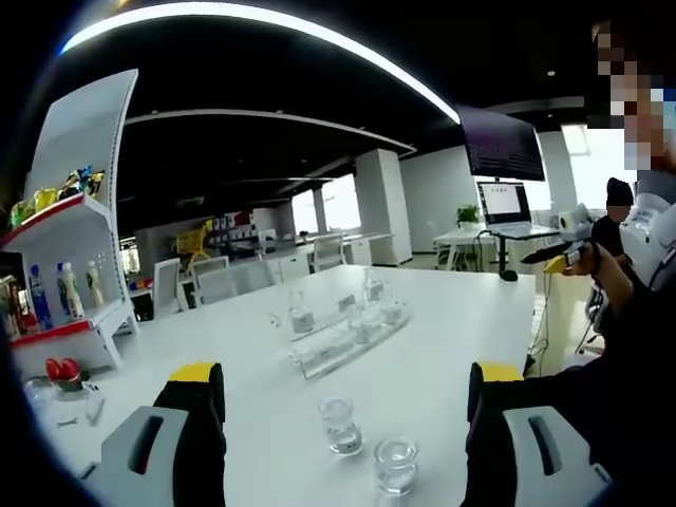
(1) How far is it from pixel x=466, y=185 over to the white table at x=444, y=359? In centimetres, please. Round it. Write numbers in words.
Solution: five hundred seven centimetres
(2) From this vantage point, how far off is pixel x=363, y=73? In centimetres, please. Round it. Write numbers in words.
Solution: two hundred thirteen centimetres
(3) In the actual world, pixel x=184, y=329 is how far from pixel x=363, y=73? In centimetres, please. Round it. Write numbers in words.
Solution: three hundred thirteen centimetres
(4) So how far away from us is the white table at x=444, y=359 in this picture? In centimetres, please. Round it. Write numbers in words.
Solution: thirty-eight centimetres
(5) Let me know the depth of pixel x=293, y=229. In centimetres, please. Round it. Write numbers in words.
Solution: six hundred thirty-four centimetres
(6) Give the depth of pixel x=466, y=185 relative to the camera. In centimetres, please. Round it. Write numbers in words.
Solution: four hundred thirty-six centimetres
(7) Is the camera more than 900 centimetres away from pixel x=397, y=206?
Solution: nope
